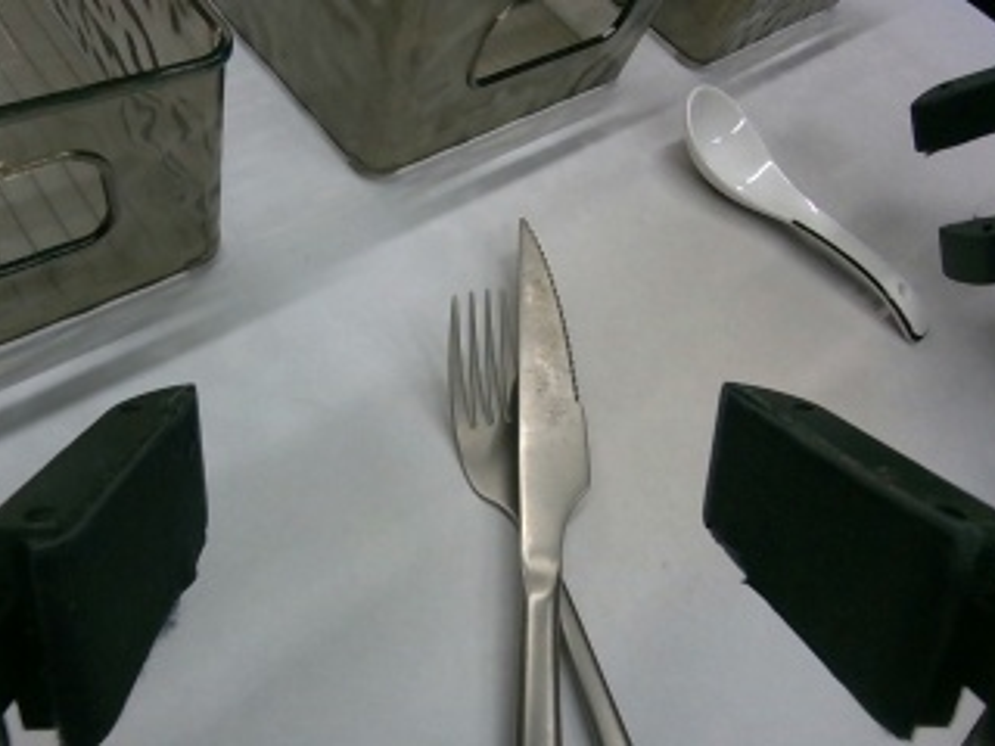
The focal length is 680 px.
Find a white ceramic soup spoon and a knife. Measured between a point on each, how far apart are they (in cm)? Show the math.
White ceramic soup spoon: at (726, 147), depth ≈ 27.9 cm
Knife: at (551, 427), depth ≈ 20.0 cm
Gap in the image plane ≈ 14.2 cm
Depth gap = 27.9 − 20.0 = 7.9 cm
Total distance = √(gap in the image plane² + depth gap²) = √(14.2² + 7.9²) = 16.2 cm
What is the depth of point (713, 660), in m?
0.19
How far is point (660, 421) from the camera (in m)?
0.22
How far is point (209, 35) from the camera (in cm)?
15.4
